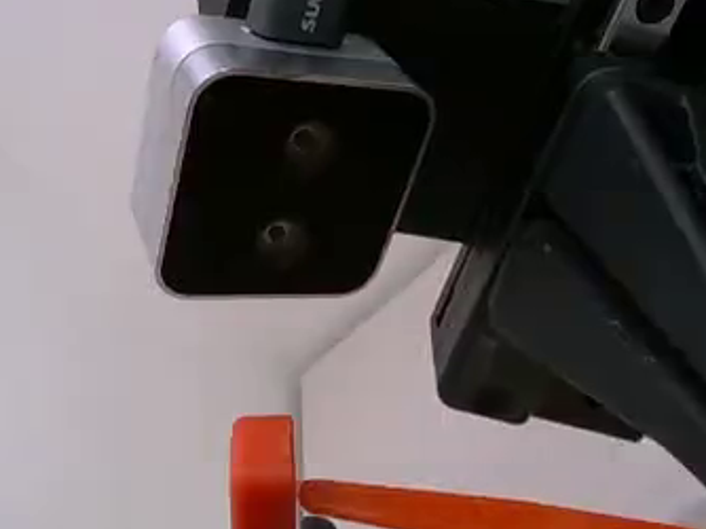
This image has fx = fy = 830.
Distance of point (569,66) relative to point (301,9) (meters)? Looks like 0.046 m.
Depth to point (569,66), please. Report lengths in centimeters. Estimated at 14.0 cm.
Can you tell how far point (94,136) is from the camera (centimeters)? Its depth is about 88.2 cm.
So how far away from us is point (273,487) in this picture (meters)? The camera is 0.068 m from point (273,487).
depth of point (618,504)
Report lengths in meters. That's 0.574 m.
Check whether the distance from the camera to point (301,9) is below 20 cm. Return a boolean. true
